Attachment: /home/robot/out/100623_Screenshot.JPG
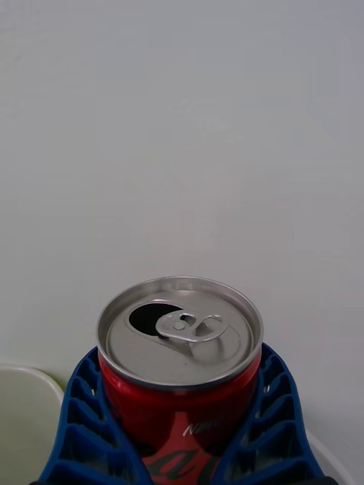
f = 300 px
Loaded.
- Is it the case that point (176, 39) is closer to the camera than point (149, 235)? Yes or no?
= Yes.
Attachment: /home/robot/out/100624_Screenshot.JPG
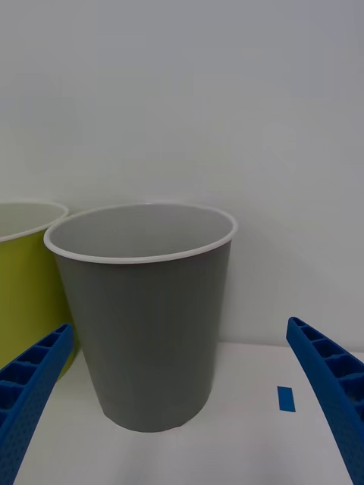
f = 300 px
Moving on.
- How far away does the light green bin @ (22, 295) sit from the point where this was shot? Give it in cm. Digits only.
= 33.6
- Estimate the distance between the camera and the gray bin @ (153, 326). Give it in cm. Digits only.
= 27.8
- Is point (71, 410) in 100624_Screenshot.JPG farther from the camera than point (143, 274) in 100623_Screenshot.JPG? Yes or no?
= Yes.
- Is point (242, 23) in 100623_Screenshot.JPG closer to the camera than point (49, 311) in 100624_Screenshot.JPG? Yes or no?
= Yes.
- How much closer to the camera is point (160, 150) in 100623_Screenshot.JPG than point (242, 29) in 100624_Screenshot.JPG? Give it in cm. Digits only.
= 15.2
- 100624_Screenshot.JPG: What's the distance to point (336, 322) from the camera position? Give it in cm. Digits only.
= 45.4
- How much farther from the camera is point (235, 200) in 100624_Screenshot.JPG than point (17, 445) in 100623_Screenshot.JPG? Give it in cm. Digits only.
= 9.8
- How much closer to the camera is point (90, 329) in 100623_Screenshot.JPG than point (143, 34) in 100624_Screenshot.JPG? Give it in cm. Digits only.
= 10.3
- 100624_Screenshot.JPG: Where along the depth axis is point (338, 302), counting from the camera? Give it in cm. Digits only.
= 44.2
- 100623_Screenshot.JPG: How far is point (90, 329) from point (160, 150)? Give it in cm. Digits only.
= 16.6
